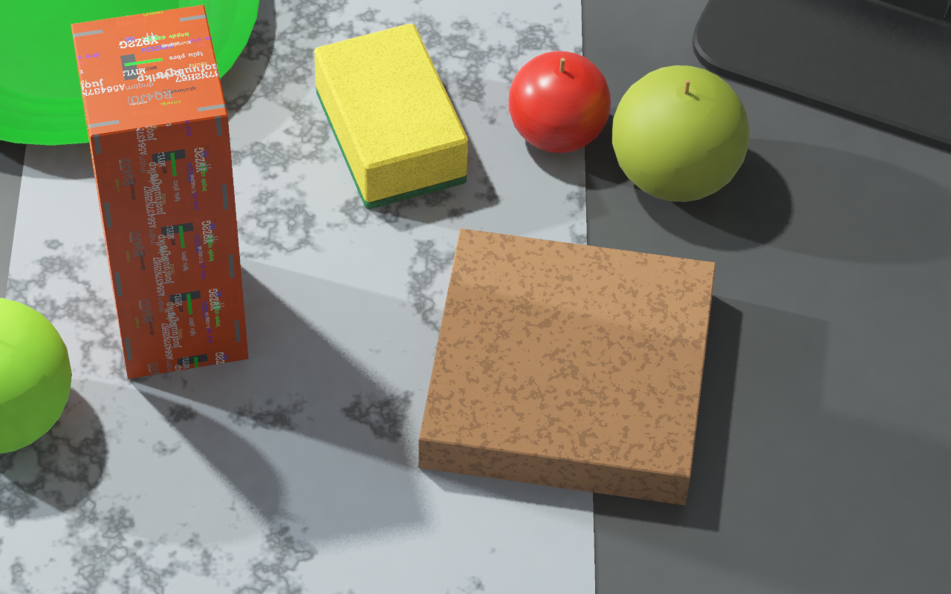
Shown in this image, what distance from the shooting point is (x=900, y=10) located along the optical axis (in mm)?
1593

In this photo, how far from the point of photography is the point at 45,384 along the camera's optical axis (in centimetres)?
136.0

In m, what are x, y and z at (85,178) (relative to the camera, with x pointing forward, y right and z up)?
(1.513, -0.227, 0.069)

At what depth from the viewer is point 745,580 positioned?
1368mm

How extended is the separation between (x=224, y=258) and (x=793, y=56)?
15.91 inches

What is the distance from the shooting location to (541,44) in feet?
5.189

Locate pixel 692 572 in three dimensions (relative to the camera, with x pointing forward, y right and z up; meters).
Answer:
(1.370, 0.115, -0.145)

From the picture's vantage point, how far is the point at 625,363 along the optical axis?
1410 mm

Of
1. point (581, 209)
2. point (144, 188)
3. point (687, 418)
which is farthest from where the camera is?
point (581, 209)

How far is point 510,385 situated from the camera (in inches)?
55.10

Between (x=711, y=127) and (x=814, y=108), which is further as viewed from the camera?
(x=814, y=108)

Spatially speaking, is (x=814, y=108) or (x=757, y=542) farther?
(x=814, y=108)

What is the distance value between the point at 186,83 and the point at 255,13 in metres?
0.289

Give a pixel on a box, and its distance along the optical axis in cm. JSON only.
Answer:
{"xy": [569, 367], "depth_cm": 140.7}

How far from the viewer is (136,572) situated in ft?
4.466

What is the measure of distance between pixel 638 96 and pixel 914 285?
191 mm

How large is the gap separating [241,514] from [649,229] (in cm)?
29.9

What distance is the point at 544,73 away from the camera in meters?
1.497
